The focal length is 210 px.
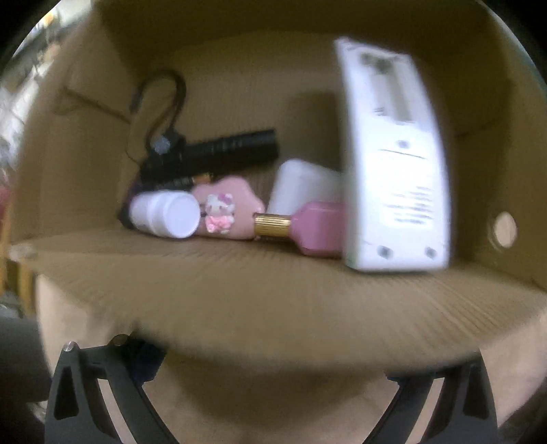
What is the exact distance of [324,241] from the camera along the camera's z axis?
0.09 meters

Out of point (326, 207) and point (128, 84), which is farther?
point (128, 84)

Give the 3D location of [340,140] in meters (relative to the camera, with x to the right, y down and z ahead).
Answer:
(0.042, -0.060, 0.116)

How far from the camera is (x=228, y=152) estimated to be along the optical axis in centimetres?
11.1

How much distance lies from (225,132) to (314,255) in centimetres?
9.8

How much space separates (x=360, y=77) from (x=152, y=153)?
0.14 m

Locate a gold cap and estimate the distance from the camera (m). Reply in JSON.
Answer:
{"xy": [272, 225], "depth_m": 0.097}

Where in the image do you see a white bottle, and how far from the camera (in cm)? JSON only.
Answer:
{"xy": [168, 213], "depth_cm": 9.8}

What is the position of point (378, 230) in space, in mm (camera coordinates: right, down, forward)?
(38, -2, 69)

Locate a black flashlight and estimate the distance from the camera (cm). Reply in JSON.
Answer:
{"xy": [222, 150], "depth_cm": 11.1}

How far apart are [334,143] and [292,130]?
27 mm

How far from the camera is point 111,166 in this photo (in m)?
0.13

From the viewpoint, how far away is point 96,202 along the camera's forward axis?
117 mm

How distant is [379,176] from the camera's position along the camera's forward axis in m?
0.07

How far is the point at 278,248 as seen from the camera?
108mm

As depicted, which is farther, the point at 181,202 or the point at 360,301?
the point at 181,202

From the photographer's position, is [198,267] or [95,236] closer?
[198,267]

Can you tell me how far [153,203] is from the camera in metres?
0.10

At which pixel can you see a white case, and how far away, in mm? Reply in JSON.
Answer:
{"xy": [301, 184], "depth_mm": 104}

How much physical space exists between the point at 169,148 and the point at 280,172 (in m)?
0.08

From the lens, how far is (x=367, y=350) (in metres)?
0.03
